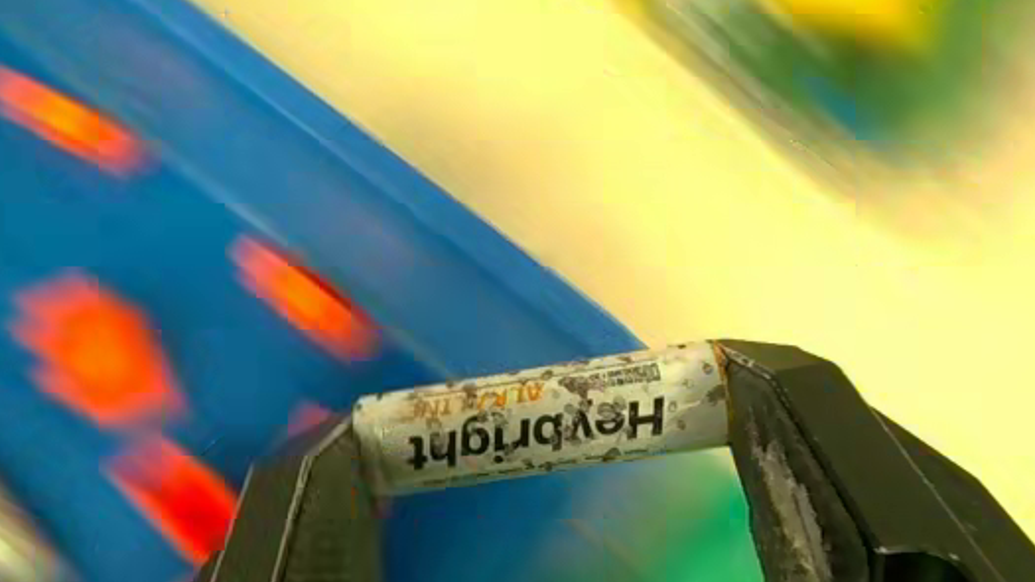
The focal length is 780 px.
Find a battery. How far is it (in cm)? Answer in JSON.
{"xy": [637, 405], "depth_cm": 9.6}
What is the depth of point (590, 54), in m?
0.266
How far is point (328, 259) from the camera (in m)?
0.208
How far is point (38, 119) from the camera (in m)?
0.208
